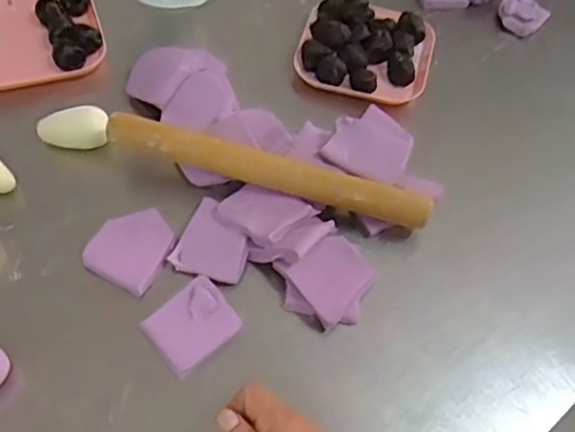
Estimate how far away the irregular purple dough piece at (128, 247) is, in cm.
52.1
